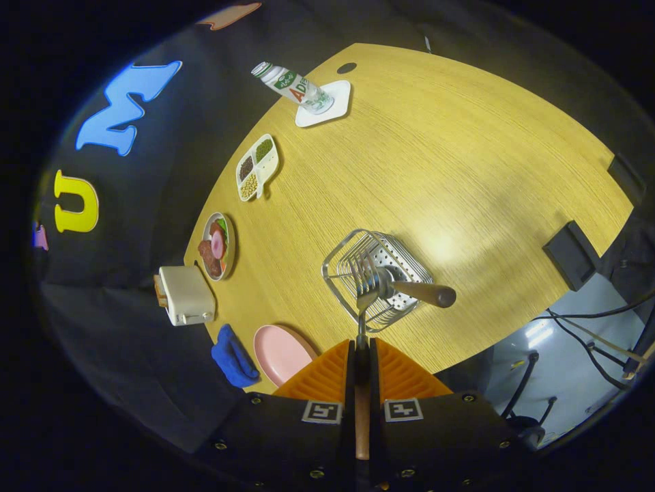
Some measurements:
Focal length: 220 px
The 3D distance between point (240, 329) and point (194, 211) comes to 0.504 m.
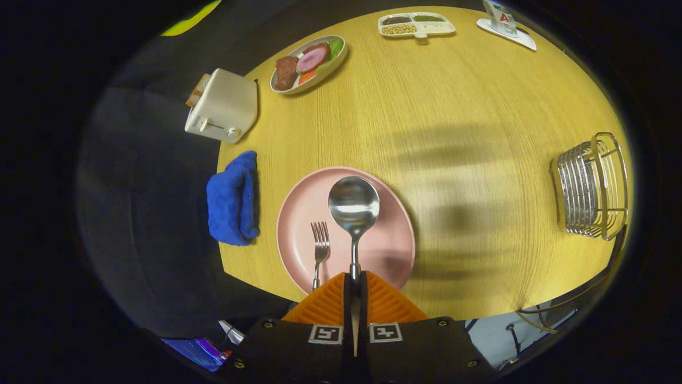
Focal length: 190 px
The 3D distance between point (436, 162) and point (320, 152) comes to 0.168 m.
